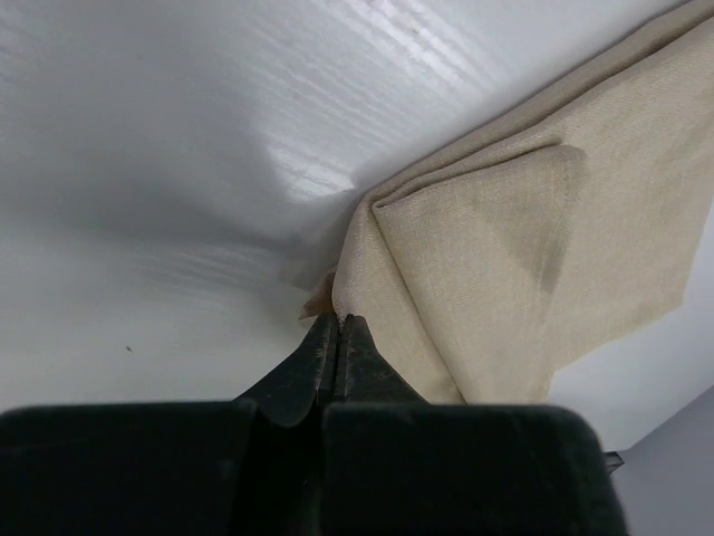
In three-dimensional space, how far apart are the point at <29, 343> and the point at <530, 165> in centimetres? Just the number. 18.6
Is the point at <503, 361> out past 12 cm from the camera? Yes.
Say which is more distant from the camera: the point at <530, 165> or the point at <319, 386>. point at <530, 165>
